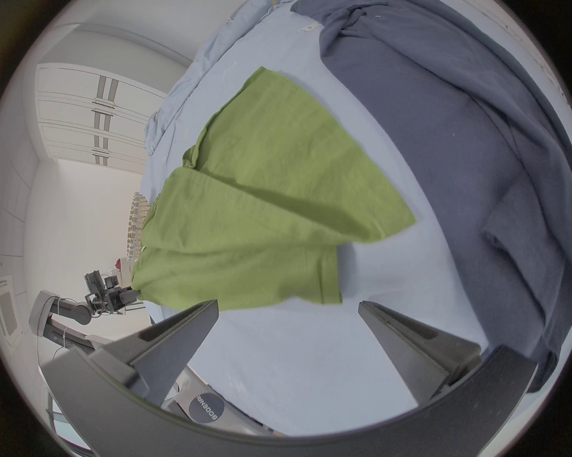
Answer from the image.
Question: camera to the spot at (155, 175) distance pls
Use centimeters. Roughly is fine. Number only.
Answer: 52

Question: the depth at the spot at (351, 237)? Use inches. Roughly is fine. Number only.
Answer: 4

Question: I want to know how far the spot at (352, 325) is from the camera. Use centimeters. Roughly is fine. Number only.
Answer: 9

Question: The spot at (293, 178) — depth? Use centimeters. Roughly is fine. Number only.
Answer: 12

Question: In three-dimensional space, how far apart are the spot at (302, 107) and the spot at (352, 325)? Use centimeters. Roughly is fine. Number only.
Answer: 19

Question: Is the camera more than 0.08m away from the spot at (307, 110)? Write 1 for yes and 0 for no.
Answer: 1

